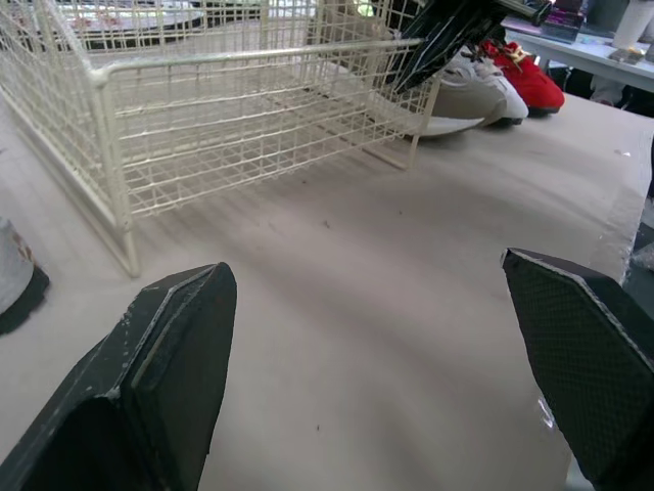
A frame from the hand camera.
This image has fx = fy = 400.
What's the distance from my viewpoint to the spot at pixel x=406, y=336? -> Close to 193 mm.
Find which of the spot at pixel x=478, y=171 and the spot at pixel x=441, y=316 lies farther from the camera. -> The spot at pixel x=478, y=171, it's more distant.
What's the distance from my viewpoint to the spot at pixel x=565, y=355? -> Close to 75 mm.
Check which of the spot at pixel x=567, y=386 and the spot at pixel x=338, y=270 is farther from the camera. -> I'd go with the spot at pixel x=338, y=270.
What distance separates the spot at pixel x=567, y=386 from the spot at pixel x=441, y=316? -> Approximately 133 mm.
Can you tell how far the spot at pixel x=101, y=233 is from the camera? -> It's about 227 mm away.
